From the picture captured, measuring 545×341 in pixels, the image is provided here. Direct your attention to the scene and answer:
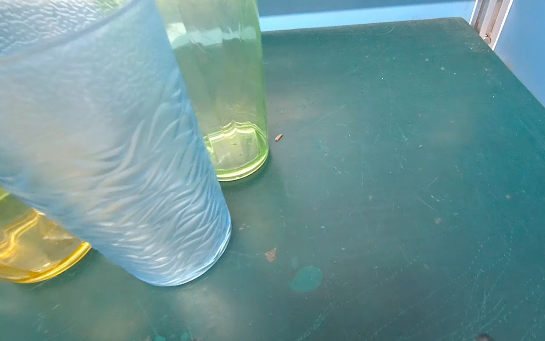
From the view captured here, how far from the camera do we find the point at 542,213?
177 millimetres

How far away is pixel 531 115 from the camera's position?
23.8 centimetres

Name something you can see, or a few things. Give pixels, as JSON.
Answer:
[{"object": "green tumbler", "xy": [223, 79]}]

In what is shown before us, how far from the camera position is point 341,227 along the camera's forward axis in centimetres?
20.1

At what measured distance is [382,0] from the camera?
0.37 m

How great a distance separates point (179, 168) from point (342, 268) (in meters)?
0.11

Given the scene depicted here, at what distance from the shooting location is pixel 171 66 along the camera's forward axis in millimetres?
128

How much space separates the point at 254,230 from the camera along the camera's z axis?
0.21m

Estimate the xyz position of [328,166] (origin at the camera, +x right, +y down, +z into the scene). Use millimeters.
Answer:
(48, -3, 239)

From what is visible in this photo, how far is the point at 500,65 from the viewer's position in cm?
29.3

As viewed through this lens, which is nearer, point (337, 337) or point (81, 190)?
point (81, 190)

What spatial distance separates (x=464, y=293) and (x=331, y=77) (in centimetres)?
23.8

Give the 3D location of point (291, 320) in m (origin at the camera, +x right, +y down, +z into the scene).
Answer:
(0.012, 0.081, 0.169)

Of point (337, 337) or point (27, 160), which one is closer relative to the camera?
point (27, 160)

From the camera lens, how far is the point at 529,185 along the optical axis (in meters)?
0.19

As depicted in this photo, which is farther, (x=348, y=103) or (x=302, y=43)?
(x=302, y=43)

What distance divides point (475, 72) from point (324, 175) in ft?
0.71

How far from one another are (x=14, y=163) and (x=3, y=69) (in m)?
0.03
